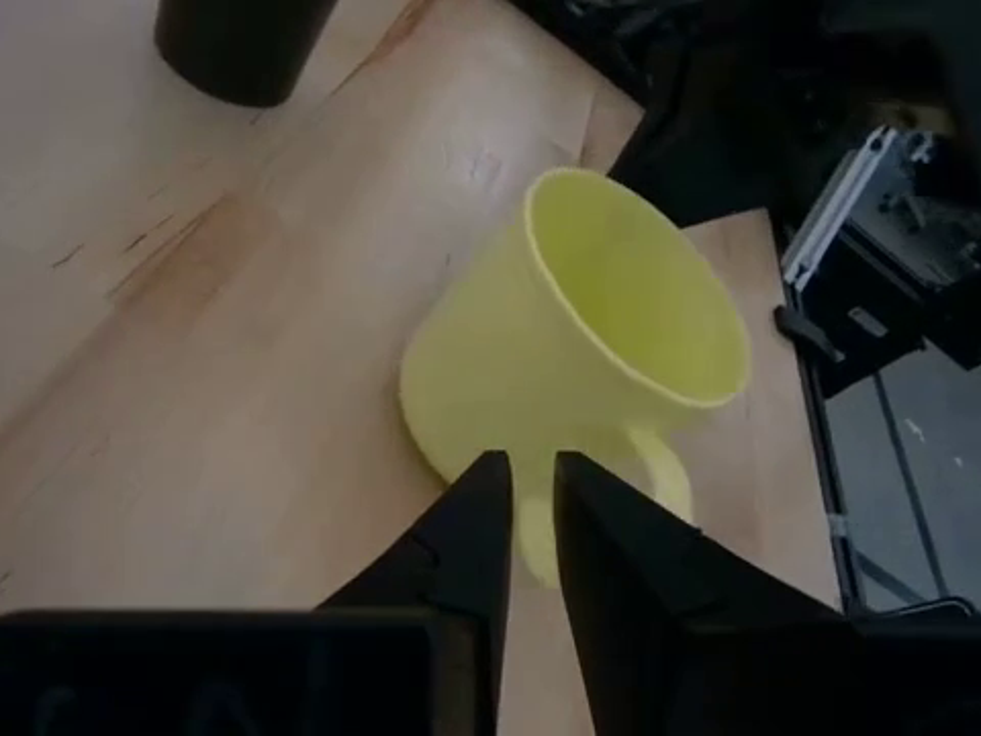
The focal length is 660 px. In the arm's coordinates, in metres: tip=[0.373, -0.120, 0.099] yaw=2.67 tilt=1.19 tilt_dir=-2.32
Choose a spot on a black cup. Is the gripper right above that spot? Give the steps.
Black cup: pixel (236, 43)
Where the gripper would land: (295, 672)
Offset right in the image ≈ -0.084 m
Offset up in the image ≈ 0.215 m
Image right, in the arm's axes = (cos(yaw), sin(yaw)) = (cos(2.67), sin(2.67)) = (-0.891, 0.454)
Image up, in the arm's axes = (-sin(yaw), cos(yaw)) = (-0.454, -0.891)
Move = offset right * image right + offset up * image up = -0.084 * (-0.891, 0.454) + 0.215 * (-0.454, -0.891) = (-0.023, -0.230) m
Target = tip + move = (0.373, -0.120) + (-0.023, -0.230) = (0.350, -0.350) m
Length of the move = sqrt((-0.023)^2 + (-0.230)^2) = 0.231 m
Lined up (within 0.02 m)? 0.231 >= 0.02, so no
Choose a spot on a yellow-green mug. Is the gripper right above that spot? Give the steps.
Yellow-green mug: pixel (581, 346)
Where the gripper would land: (295, 672)
Offset right in the image ≈ 0.028 m
Offset up in the image ≈ 0.061 m
Image right, in the arm's axes = (cos(yaw), sin(yaw)) = (cos(2.67), sin(2.67)) = (-0.891, 0.454)
Image up, in the arm's axes = (-sin(yaw), cos(yaw)) = (-0.454, -0.891)
Move = offset right * image right + offset up * image up = 0.028 * (-0.891, 0.454) + 0.061 * (-0.454, -0.891) = (-0.053, -0.042) m
Target = tip + move = (0.373, -0.120) + (-0.053, -0.042) = (0.320, -0.162) m
Length of the move = sqrt((-0.053)^2 + (-0.042)^2) = 0.068 m
Lined up (within 0.02 m)? 0.068 >= 0.02, so no
